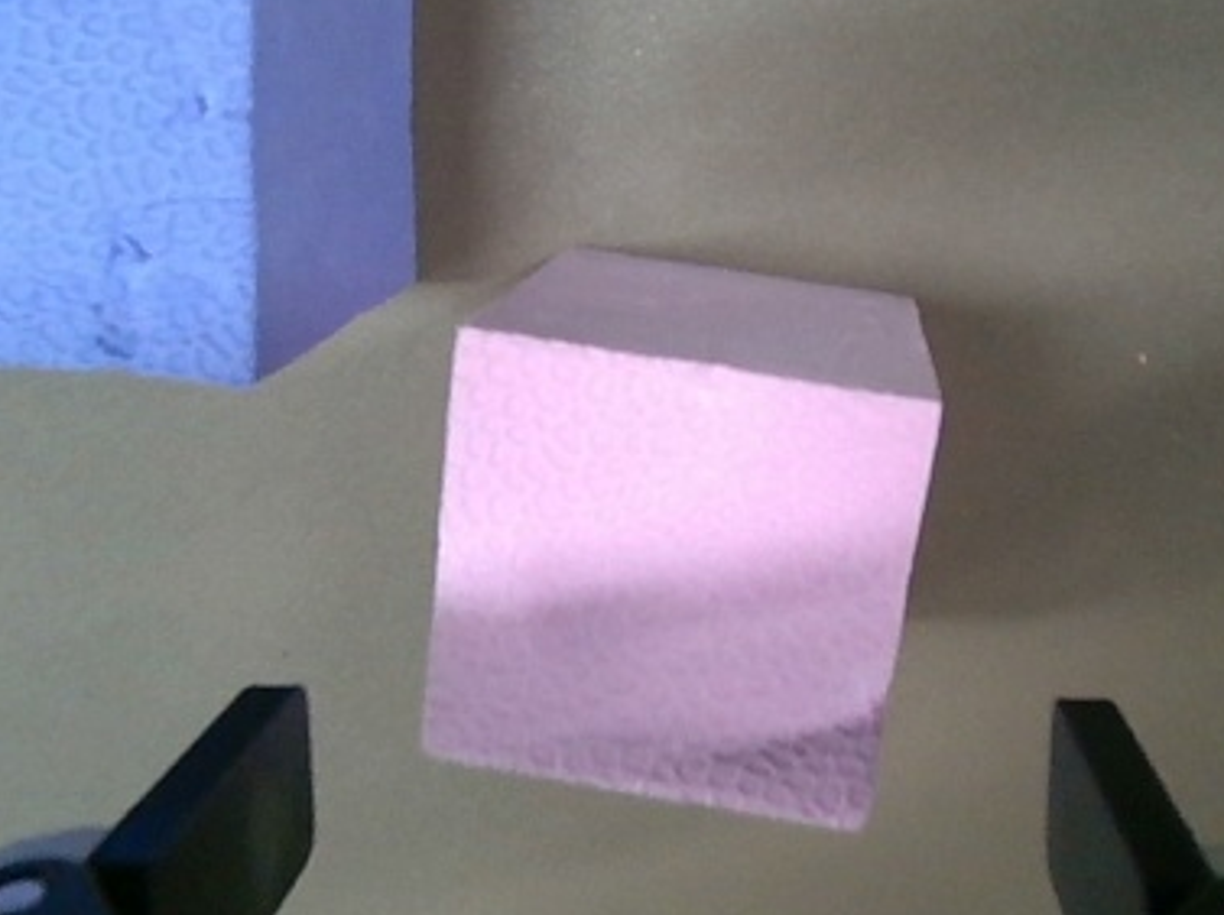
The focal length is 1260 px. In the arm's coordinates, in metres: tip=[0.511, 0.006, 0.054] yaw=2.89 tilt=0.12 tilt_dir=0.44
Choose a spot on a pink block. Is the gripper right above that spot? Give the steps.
Pink block: pixel (683, 536)
Where the gripper would land: (681, 762)
Error right in the image: about 0.001 m
Error up in the image: about 0.032 m
Image right, in the arm's axes = (cos(yaw), sin(yaw)) = (cos(2.89), sin(2.89)) = (-0.969, 0.249)
Image up, in the arm's axes = (-sin(yaw), cos(yaw)) = (-0.249, -0.969)
Move = error right * image right + error up * image up = 0.001 * (-0.969, 0.249) + 0.032 * (-0.249, -0.969) = (-0.009, -0.031) m
Goal = tip + move = (0.511, 0.006) + (-0.009, -0.031) = (0.502, -0.025) m
Length of the move = sqrt((-0.009)^2 + (-0.031)^2) = 0.032 m
Lined up (within 0.02 m)? 0.032 >= 0.02, so no
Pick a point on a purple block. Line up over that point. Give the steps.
Purple block: pixel (99, 128)
Where the gripper would land: (681, 762)
Error right in the image: about -0.070 m
Error up in the image: about 0.084 m
Image right, in the arm's axes = (cos(yaw), sin(yaw)) = (cos(2.89), sin(2.89)) = (-0.969, 0.249)
Image up, in the arm's axes = (-sin(yaw), cos(yaw)) = (-0.249, -0.969)
Move = error right * image right + error up * image up = -0.070 * (-0.969, 0.249) + 0.084 * (-0.249, -0.969) = (0.047, -0.099) m
Goal = tip + move = (0.511, 0.006) + (0.047, -0.099) = (0.558, -0.093) m
Length of the move = sqrt(0.047^2 + (-0.099)^2) = 0.110 m
Lined up to begin with (within 0.02 m)? 0.110 >= 0.02, so no
